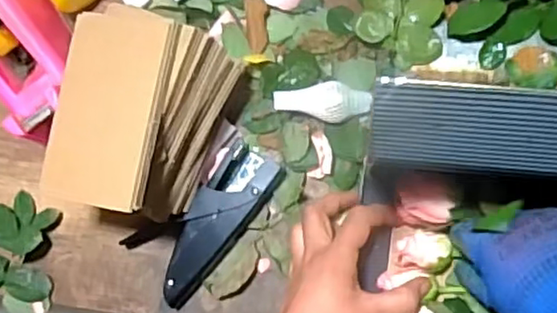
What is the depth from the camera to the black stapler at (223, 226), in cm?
54.2
